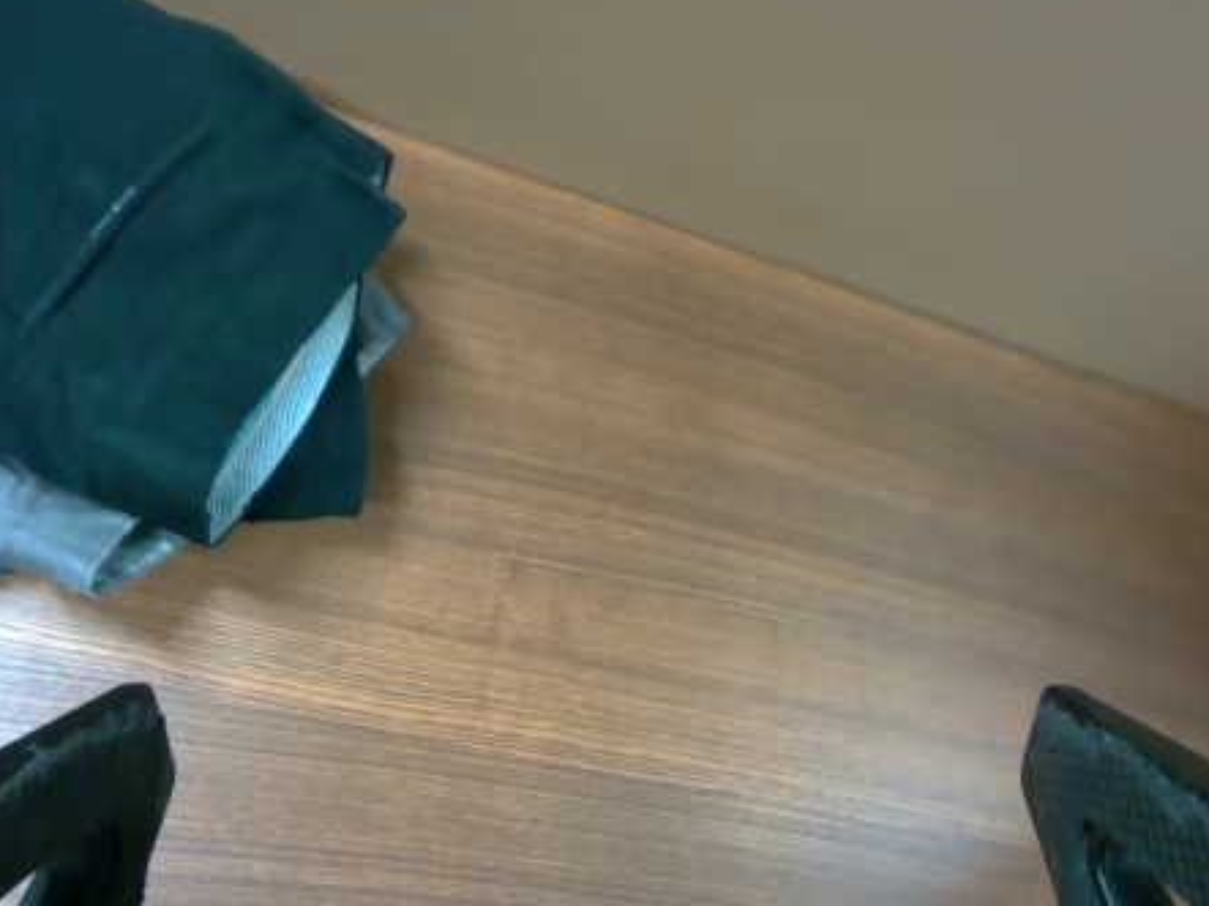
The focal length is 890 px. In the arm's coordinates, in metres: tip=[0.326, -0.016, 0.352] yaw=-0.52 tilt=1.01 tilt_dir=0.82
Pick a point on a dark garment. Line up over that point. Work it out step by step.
Dark garment: pixel (61, 211)
Going straight down, the gripper lands at: (321, 869)
Gap right in the picture: about -0.153 m
Gap up in the picture: about 0.236 m
Picture right, in the arm's axes = (cos(yaw), sin(yaw)) = (cos(-0.52), sin(-0.52)) = (0.868, -0.497)
Picture up, in the arm's axes = (-sin(yaw), cos(yaw)) = (0.497, 0.868)
Move = gap right * picture right + gap up * picture up = -0.153 * (0.868, -0.497) + 0.236 * (0.497, 0.868) = (-0.016, 0.281) m
Goal = tip + move = (0.326, -0.016) + (-0.016, 0.281) = (0.310, 0.265) m
Length of the move = sqrt((-0.016)^2 + 0.281^2) = 0.281 m
Lined up before the move (within 0.02 m)? 0.281 >= 0.02, so no
